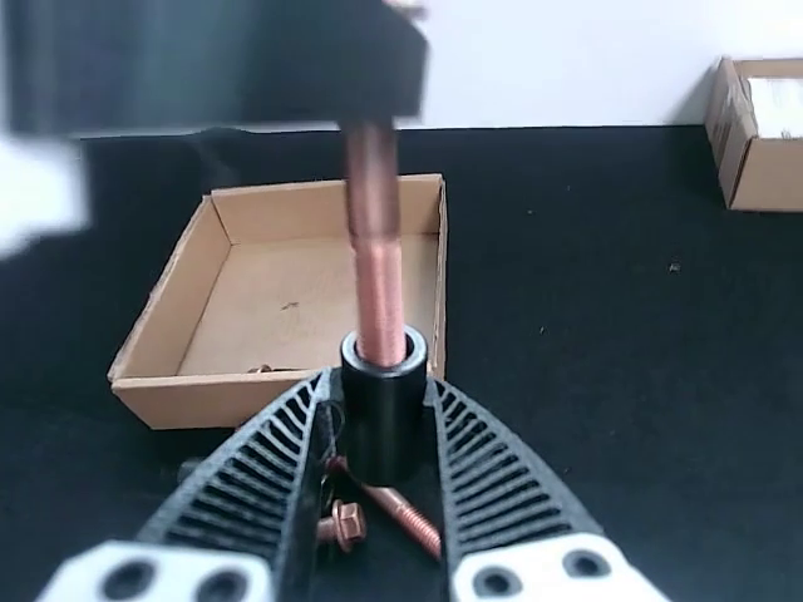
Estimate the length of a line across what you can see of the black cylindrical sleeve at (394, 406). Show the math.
Actual size ≈ 1.8 cm
Edge pixels: (344, 405), (425, 407)
Size in the image = √((425 − 344)² + (407 − 405)²) = 81 px
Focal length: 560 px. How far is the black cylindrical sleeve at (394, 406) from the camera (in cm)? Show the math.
Depth = focal length × actual size / size in the image = 560 × 1.8 / 81 = 12.4 cm
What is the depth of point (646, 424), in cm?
28.0
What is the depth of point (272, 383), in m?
0.280
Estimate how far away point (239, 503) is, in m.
0.091
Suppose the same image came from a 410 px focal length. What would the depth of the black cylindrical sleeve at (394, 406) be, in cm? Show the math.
Depth = focal length × actual size / size in the image = 410 × 1.8 / 81 = 9.1 cm
